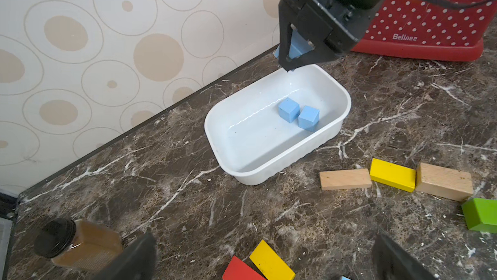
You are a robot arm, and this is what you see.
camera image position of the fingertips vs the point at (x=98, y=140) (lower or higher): lower
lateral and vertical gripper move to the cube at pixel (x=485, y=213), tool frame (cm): right: 27.1, down: 12.6
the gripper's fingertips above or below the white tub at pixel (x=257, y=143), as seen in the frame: below
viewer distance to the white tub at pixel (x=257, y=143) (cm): 42.2
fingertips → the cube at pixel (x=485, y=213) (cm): 32.5
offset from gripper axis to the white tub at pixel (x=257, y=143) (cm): left: 1.5, down: 13.8
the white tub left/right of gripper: left
